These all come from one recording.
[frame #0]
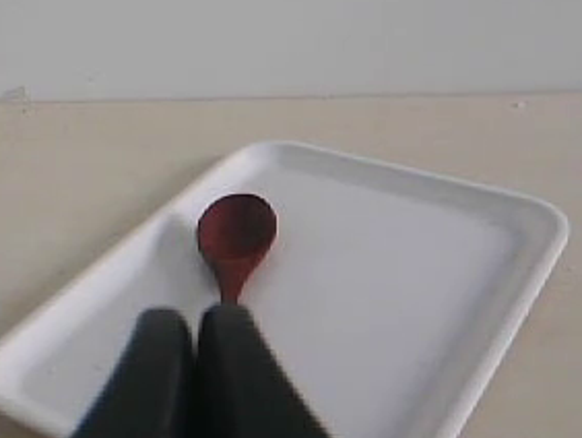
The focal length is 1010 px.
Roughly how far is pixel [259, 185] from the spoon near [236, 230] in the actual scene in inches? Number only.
2.9

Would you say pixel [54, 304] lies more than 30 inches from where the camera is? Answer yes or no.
no

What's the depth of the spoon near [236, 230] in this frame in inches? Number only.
20.8

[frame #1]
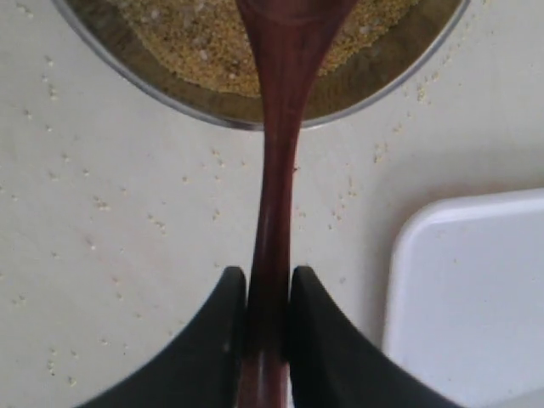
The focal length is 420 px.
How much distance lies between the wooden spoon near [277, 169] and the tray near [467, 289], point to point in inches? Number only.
8.7

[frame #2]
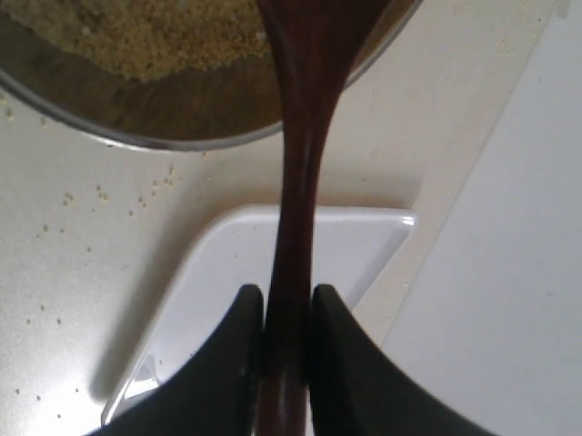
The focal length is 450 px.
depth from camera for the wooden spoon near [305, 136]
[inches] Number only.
4.1

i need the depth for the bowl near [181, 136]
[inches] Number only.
4.6

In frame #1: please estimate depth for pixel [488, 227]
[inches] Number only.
10.3

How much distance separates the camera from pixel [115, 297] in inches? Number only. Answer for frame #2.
9.3

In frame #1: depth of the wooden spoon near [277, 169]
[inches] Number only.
4.1

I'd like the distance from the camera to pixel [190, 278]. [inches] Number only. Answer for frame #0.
20.4

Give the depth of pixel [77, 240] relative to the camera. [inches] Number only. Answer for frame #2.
7.8

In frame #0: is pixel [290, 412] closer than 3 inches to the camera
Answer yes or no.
no

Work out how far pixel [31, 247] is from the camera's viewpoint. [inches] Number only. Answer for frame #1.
7.4

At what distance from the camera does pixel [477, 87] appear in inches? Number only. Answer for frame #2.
13.8

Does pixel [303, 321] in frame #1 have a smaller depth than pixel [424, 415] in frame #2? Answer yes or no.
no

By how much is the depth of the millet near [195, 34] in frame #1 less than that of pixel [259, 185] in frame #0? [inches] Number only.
17.9

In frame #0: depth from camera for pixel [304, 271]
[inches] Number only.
20.6

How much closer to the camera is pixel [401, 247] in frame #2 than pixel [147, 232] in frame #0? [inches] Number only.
4.1

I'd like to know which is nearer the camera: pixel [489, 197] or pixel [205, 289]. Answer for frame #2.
pixel [205, 289]

